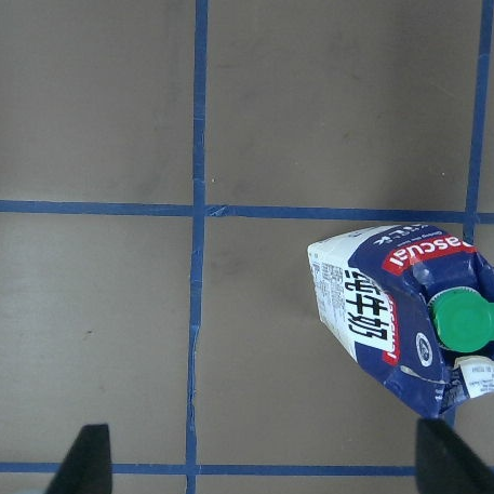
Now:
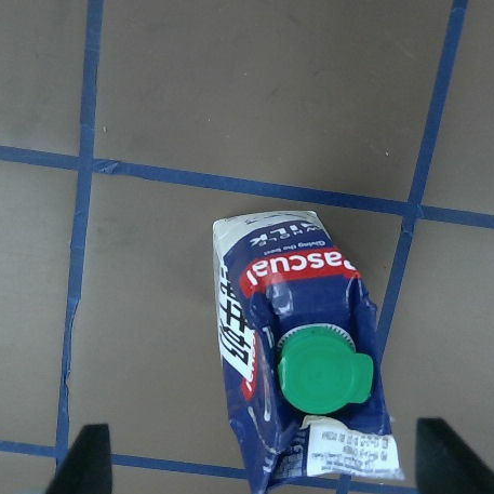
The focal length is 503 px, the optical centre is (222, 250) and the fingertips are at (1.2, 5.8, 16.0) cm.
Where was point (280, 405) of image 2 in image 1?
[441, 349]
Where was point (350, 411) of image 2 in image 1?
[490, 348]
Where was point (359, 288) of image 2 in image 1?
[478, 258]
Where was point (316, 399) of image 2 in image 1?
[466, 341]
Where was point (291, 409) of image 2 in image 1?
[449, 351]
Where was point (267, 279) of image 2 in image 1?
[409, 261]
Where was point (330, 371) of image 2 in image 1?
[473, 318]
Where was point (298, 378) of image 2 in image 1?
[450, 328]
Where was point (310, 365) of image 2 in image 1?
[457, 316]
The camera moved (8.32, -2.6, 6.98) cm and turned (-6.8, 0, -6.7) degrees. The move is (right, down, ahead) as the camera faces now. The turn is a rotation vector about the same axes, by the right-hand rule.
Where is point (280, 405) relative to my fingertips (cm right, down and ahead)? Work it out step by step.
Match in image 1: (441, 349)
Lens distortion: small
Without the rotation = (441, 349) rotated by (6.8, 0, 6.7) degrees = (428, 312)
Disparity in x = 428 - 280 = 148 px
Pixels from centre = 428 - 222 = 206 px
Depth = (focal length · move right - pixels from centre · move ahead) / disparity = (503 · 8.32 - 206 · 6.98) / 148 = (4184.96 - 1437.88) / 148 = 2747.08 / 148 = 18.6 cm
Right of the camera = (x - centre x) · depth / focal length = (280 - 222) · 18.6 / 503 = 2.1 cm
Down from the camera = (y - centre y) · depth / focal length = (405 - 250) · 18.6 / 503 = 5.7 cm
From the fingertips = (right, down, depth) - fingertips = (2.1, 5.7, 18.6) - (1.2, 5.8, 16.0) = (0.9, -0.1, 2.6) cm
Would the fingertips close on that exact spot? no
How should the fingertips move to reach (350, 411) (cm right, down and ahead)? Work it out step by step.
Match in image 1: (490, 348)
Lens distortion: small
Without the rotation = (490, 348) rotated by (6.8, 0, 6.7) degrees = (475, 317)
Disparity in x = 475 - 350 = 125 px
Pixels from centre = 475 - 222 = 253 px
Depth = (focal length · move right - pixels from centre · move ahead) / disparity = (503 · 8.32 - 253 · 6.98) / 125 = (4184.96 - 1765.94) / 125 = 2419.02 / 125 = 19.4 cm
Right of the camera = (x - centre x) · depth / focal length = (350 - 222) · 19.4 / 503 = 4.9 cm
Down from the camera = (y - centre y) · depth / focal length = (411 - 250) · 19.4 / 503 = 6.2 cm
From the fingertips = (right, down, depth) - fingertips = (4.9, 6.2, 19.4) - (1.2, 5.8, 16.0) = (3.7, 0.4, 3.4) cm
Would the fingertips close on that exact spot? no
